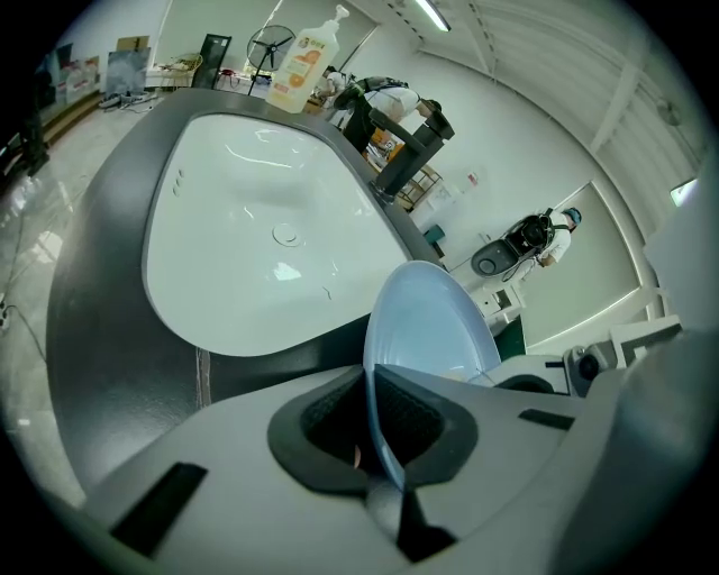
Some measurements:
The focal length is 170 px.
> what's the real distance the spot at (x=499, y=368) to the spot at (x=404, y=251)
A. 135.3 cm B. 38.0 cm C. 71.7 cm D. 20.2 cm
D
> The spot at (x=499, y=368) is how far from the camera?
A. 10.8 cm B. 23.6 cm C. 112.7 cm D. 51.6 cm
A
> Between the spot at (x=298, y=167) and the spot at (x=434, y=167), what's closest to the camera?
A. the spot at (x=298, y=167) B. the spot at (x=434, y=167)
A
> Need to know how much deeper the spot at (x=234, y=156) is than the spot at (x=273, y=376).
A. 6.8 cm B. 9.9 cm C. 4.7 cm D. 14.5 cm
D
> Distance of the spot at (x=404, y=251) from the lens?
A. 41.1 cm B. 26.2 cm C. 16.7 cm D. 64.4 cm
B
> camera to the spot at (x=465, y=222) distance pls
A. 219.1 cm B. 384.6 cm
A
